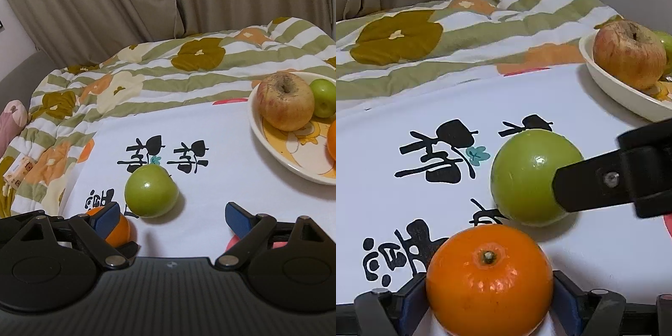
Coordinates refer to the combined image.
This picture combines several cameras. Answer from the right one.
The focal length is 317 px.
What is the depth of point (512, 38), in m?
0.721
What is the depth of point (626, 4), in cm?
105.8
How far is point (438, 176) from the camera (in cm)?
22.0
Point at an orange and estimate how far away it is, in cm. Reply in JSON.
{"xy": [489, 284], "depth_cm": 12.0}
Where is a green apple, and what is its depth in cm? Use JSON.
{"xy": [528, 176], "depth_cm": 16.0}
